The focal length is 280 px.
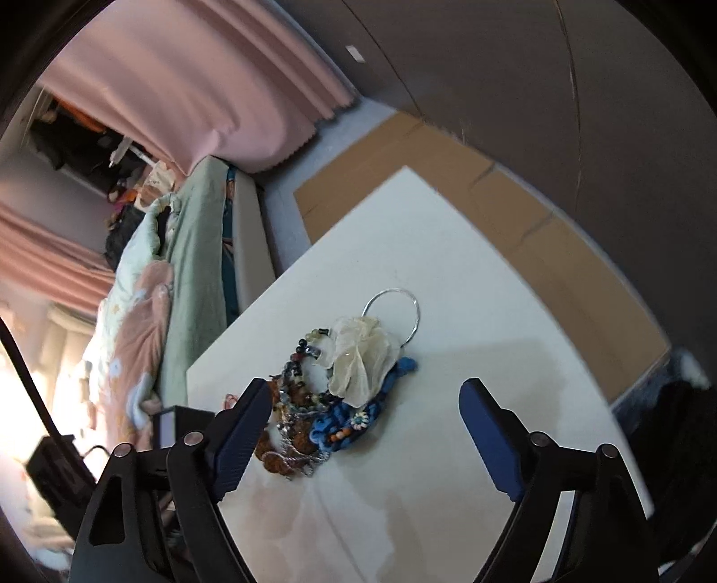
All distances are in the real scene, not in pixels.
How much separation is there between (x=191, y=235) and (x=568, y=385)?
861mm

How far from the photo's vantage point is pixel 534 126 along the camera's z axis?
0.41m

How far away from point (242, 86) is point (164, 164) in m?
0.68

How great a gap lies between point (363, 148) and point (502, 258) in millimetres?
1147

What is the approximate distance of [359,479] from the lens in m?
0.18

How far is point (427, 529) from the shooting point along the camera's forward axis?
5.56 inches

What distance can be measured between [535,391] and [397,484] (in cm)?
11.3

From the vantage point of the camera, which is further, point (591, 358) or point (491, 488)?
point (591, 358)

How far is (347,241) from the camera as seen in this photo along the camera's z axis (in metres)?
0.27

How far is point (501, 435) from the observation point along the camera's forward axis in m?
0.07

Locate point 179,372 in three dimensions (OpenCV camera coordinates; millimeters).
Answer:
(-331, 115, 411)

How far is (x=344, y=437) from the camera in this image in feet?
0.58

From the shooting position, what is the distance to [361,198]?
0.97m

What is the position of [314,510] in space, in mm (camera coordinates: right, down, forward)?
(-42, 174, 190)

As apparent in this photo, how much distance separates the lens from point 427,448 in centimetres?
16.5

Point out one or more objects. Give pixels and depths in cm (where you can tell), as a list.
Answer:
- hoop (392, 314)
- blue cord bracelet (353, 422)
- flower (363, 354): 17.9 cm

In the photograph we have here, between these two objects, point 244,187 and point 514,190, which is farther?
point 244,187

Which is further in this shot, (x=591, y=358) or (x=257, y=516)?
(x=591, y=358)
